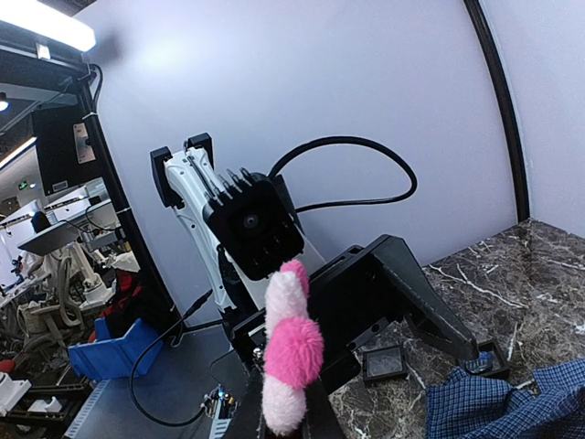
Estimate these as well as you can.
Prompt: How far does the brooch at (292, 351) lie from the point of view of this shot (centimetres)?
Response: About 6.6 centimetres.

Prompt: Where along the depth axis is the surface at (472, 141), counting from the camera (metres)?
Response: About 0.681 metres.

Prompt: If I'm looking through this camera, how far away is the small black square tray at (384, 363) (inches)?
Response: About 17.9 inches.

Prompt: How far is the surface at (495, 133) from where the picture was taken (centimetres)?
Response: About 67.8 centimetres.

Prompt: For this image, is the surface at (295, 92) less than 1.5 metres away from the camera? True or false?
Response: True.

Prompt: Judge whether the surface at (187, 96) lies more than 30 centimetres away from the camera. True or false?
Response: True.

